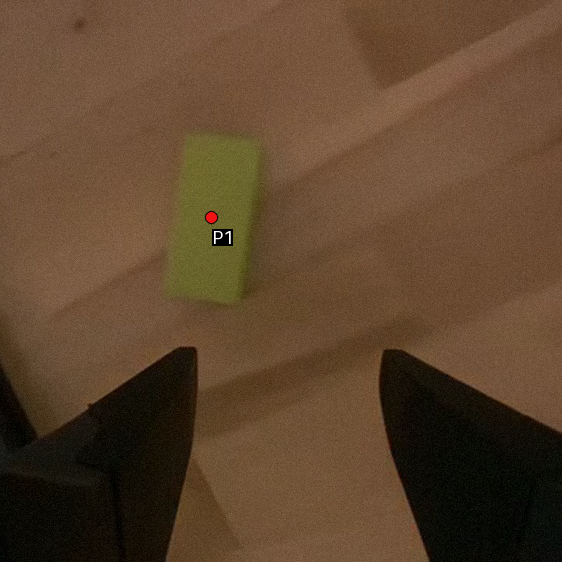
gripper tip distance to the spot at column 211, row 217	9.3 centimeters
